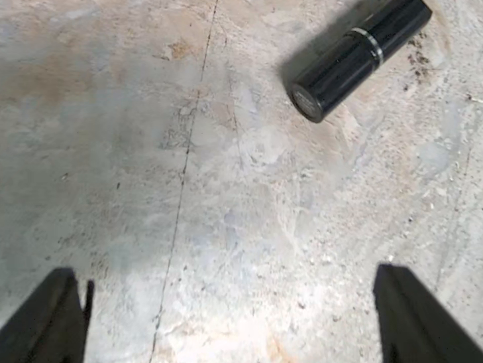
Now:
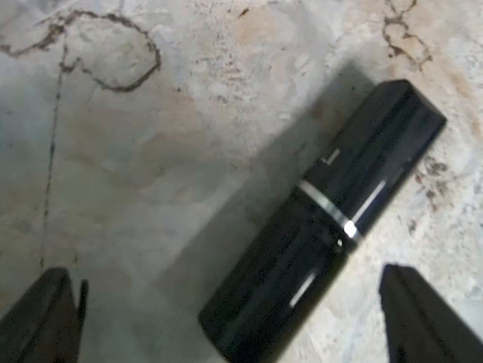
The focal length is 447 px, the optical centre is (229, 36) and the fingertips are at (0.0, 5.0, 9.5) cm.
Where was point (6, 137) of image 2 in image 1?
out of view
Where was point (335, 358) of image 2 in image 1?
[356, 147]
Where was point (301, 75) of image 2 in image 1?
out of view
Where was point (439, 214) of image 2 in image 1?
[422, 86]
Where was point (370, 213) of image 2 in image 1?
[390, 48]
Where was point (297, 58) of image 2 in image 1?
out of view
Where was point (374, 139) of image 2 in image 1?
[393, 12]
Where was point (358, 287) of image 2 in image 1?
[371, 112]
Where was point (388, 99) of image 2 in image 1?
out of view
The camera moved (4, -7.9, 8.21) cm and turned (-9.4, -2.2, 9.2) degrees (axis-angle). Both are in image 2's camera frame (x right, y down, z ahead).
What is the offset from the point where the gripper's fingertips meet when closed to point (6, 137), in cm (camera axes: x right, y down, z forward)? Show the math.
Same point in image 1: out of view, so can't triangulate
Depth ~ 10.4 cm
Right of the camera ~ -5.2 cm
Down from the camera ~ 2.2 cm
Offset = (right, down, depth) - fingertips = (-5.2, 2.2, 10.4) - (0.0, 5.0, 9.5) = (-5.2, -2.8, 0.9) cm
Between the fingers? no
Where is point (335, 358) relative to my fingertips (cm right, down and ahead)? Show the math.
Same point in image 1: (356, 147)
Lens distortion: small
Without the rotation = (356, 147) rotated by (9.4, 2.2, -9.2) degrees = (382, 50)
Parallax in y = 50 - 358 = -308 px
Pixels from centre = 50 - 36 = 14 px
Depth = (focal length * move down - pixels from centre * move ahead) / parallax = (447 * (-7.9) - 14 * 8.21) / (-308) = (-3531.3 - 114.94) / (-308) = -3646.24 / (-308) = 11.8 cm
Right of the camera ~ 2.8 cm
Down from the camera ~ 7.9 cm
Offset = (right, down, depth) - fingertips = (2.8, 7.9, 11.8) - (0.0, 5.0, 9.5) = (2.8, 2.9, 2.3) cm
Between the fingers? no
